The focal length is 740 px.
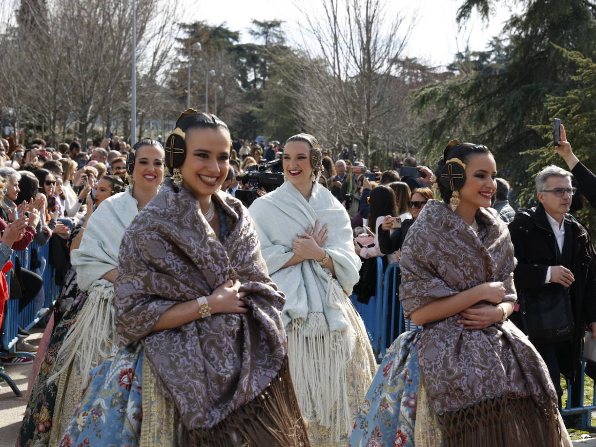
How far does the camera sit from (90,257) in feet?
14.6

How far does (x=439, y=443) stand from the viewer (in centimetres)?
333

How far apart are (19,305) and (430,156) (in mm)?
11810

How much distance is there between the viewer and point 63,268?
872cm

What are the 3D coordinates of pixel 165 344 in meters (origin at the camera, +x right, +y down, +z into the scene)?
(-0.49, 0.45, 2.75)

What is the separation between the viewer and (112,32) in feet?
83.8

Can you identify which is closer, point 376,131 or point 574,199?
point 574,199

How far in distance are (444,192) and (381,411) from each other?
109 centimetres

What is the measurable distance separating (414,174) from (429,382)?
4.56 m

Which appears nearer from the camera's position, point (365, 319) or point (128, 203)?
point (128, 203)

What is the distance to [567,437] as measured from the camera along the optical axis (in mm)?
3564

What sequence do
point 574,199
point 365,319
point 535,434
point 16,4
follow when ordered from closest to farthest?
point 535,434 < point 574,199 < point 365,319 < point 16,4

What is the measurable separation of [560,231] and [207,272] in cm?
324

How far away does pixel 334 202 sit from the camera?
513 cm

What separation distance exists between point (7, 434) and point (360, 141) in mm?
15613

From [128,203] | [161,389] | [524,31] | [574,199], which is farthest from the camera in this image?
[524,31]

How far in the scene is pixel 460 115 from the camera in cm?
1719

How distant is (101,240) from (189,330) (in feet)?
6.14

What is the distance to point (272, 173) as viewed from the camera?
553 centimetres

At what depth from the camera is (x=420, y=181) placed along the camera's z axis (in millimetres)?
8983

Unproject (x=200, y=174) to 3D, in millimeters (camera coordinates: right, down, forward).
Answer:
(-376, -190, 2866)

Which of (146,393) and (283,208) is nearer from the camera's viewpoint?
(146,393)

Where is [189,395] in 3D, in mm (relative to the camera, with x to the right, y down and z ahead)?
(-388, 617, 2657)
